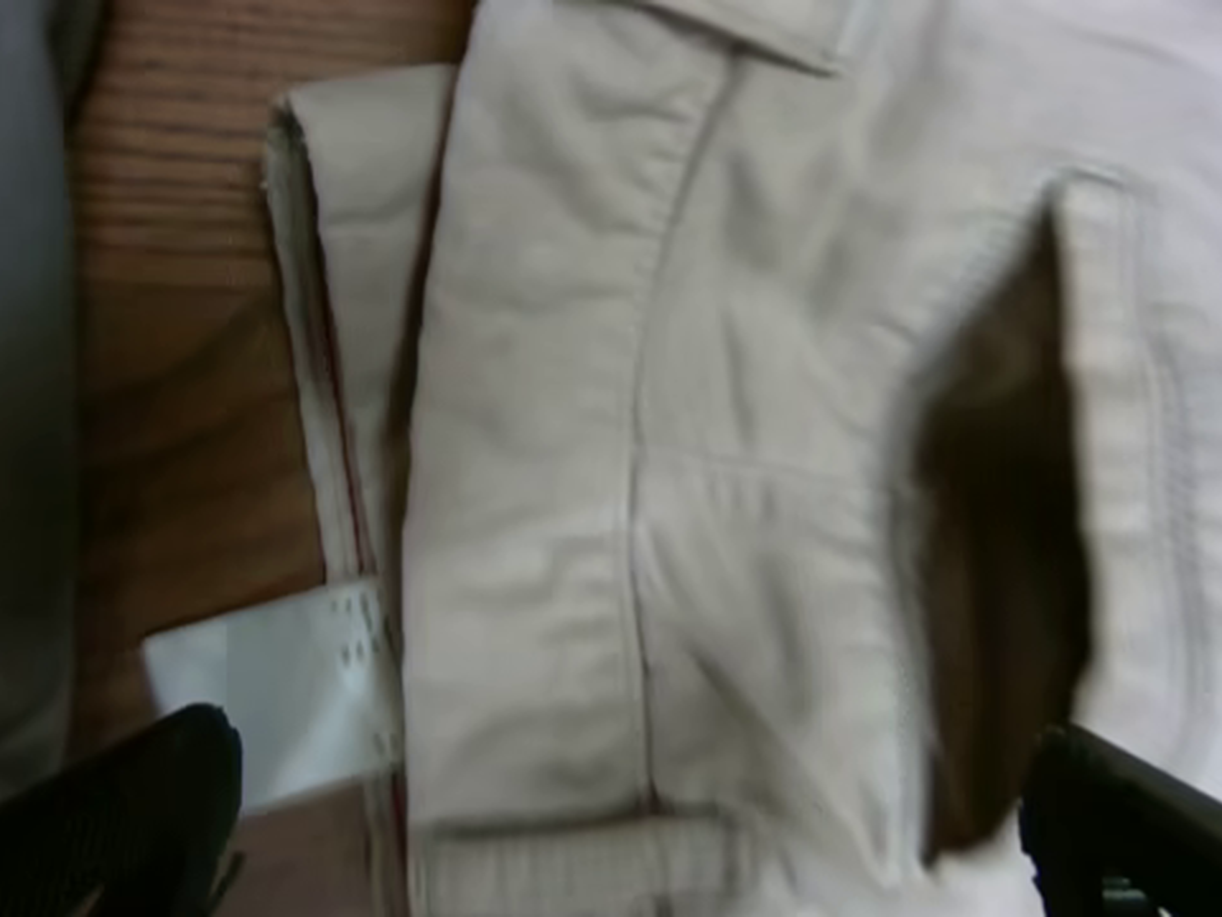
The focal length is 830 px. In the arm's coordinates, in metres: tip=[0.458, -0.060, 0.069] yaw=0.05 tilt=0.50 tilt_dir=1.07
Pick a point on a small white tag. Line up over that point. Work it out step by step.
Small white tag: pixel (286, 661)
Spot straight below the gripper: (532, 619)
Offset right in the picture ≈ -0.046 m
Offset up in the picture ≈ -0.007 m
Picture right, in the arm's axes = (cos(yaw), sin(yaw)) = (cos(0.05), sin(0.05)) = (0.999, 0.050)
Picture up, in the arm's axes = (-sin(yaw), cos(yaw)) = (-0.050, 0.999)
Move = offset right * picture right + offset up * picture up = -0.046 * (0.999, 0.050) + (-0.007) * (-0.050, 0.999) = (-0.046, -0.009) m
Goal = tip + move = (0.458, -0.060) + (-0.046, -0.009) = (0.412, -0.069) m
Distance to move = sqrt((-0.046)^2 + (-0.009)^2) = 0.047 m
Lined up before the move (within 0.02 m)? 0.047 >= 0.02, so no
